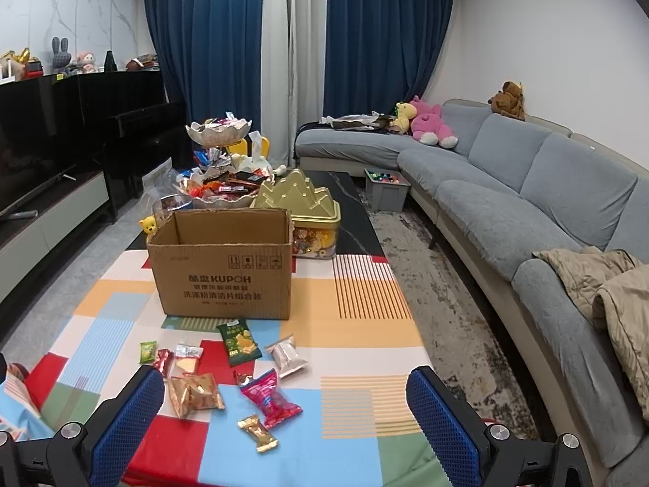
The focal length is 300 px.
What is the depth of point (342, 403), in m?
0.391
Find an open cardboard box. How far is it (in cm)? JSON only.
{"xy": [223, 270], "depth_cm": 46.2}
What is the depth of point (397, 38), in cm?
196.6
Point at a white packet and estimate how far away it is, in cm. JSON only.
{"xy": [288, 356], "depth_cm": 42.9}
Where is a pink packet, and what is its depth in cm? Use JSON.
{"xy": [270, 401], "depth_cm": 36.0}
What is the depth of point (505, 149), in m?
1.416
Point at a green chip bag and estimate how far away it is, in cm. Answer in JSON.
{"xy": [239, 343], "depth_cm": 46.9}
